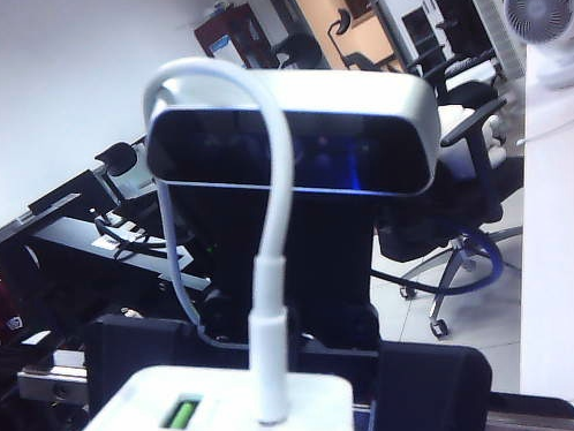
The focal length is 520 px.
(1) Say the depth of pixel (29, 80). Answer in feet.
Solution: 11 ft
(2) Pixel (83, 100) and pixel (346, 182): which one is nearer to the camera?
Solution: pixel (346, 182)
(3) depth of pixel (138, 36)
Answer in feet.
Solution: 13 ft
(4) Estimate depth: pixel (484, 221). Answer in feet.
Solution: 5 ft
